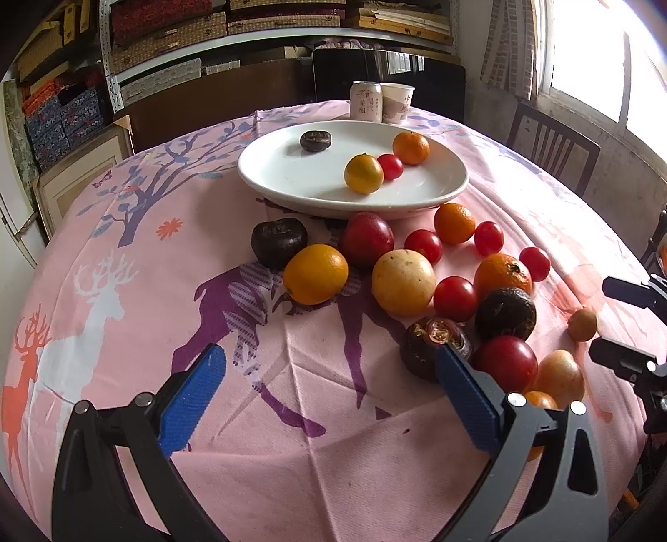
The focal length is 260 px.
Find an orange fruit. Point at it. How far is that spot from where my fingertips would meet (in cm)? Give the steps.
Where the fingertips would meet: at (329, 341), depth ~ 13.1 cm
Orange fruit: at (316, 273), depth ~ 15.0 cm
Forward = object depth - fingertip depth = 15.0 - 13.1 = 1.9 cm
Right of the fingertips ~ -0.8 cm
Down from the fingertips ~ -3.6 cm
Distance = sqrt(forward**2 + right**2 + down**2) = sqrt(1.9**2 + (-0.8)**2 + (-3.6)**2) = 4.1 cm
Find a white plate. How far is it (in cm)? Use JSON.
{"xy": [302, 181], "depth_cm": 26.3}
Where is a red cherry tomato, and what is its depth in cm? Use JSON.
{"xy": [531, 257], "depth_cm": 16.2}
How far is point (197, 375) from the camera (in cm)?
8.2
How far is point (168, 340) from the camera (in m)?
0.147
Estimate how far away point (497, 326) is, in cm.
12.0
